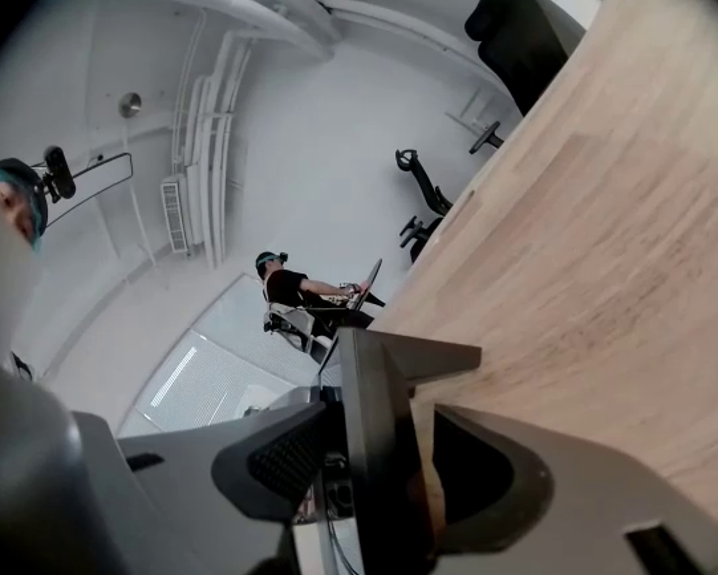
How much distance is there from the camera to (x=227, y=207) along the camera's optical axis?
250.3 centimetres

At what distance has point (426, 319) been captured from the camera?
26.0cm

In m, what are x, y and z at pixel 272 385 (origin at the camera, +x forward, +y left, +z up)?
(2.014, 0.983, -1.076)

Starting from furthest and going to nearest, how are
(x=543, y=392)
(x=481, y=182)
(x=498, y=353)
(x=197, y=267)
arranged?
1. (x=197, y=267)
2. (x=481, y=182)
3. (x=498, y=353)
4. (x=543, y=392)

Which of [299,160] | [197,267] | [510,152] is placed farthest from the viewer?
[197,267]

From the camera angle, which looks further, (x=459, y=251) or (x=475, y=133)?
(x=475, y=133)

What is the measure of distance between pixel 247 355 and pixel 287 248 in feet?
4.631

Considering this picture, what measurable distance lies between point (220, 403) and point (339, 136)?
287.7cm

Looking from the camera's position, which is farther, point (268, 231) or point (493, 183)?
point (268, 231)

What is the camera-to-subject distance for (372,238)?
7.228 feet

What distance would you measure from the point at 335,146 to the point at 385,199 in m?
0.718

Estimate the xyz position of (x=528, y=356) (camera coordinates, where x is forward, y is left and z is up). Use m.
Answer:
(0.089, -0.098, -0.038)

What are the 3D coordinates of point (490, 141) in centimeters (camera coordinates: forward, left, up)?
(81.0, -65.8, 77.9)

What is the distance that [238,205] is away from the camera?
2.430 metres

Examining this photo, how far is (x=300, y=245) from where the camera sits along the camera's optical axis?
2511 millimetres

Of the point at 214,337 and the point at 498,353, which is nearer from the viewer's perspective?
the point at 498,353

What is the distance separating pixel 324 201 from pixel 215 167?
1.266m

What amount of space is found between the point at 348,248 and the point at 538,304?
2.317 metres

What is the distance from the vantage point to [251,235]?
2.644 m

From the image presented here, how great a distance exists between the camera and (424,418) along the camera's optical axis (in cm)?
15.6

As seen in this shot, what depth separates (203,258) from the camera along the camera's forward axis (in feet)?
8.538

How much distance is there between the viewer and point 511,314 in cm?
12.0

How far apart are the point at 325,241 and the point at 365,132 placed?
1.236 meters
